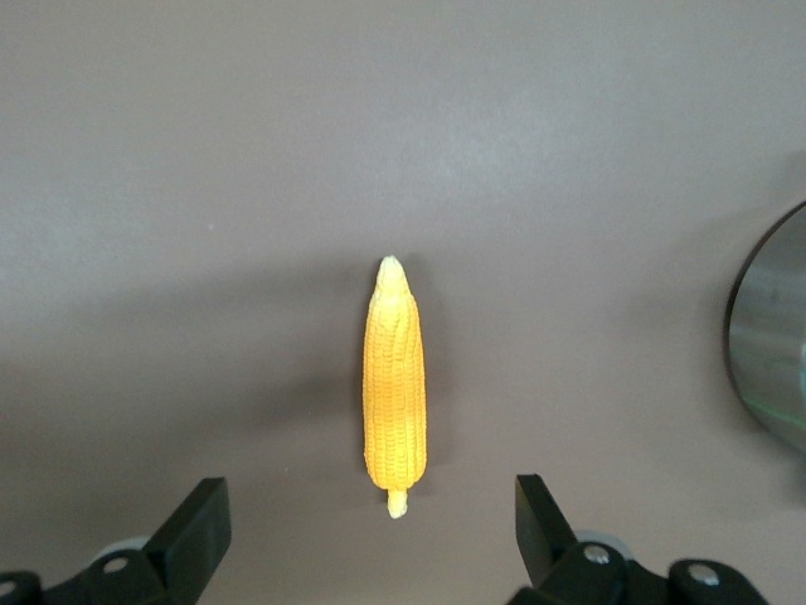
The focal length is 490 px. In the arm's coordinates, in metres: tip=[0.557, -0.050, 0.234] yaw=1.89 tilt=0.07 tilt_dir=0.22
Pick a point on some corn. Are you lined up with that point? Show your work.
Corn: at (393, 340)
Spot straight below the gripper: (390, 335)
Error right in the picture ≈ 0.002 m
Error up in the picture ≈ -0.004 m
Picture right, in the arm's axes = (cos(yaw), sin(yaw)) = (cos(1.89), sin(1.89)) = (-0.314, 0.949)
Picture up, in the arm's axes = (-sin(yaw), cos(yaw)) = (-0.949, -0.314)
Move = error right * picture right + error up * picture up = 0.002 * (-0.314, 0.949) + (-0.004) * (-0.949, -0.314) = (0.003, 0.003) m
Target = tip + move = (0.557, -0.050) + (0.003, 0.003) = (0.560, -0.047) m
Length of the move = sqrt(0.003^2 + 0.003^2) = 0.004 m
Lined up (within 0.02 m)? 0.004 < 0.02, so yes
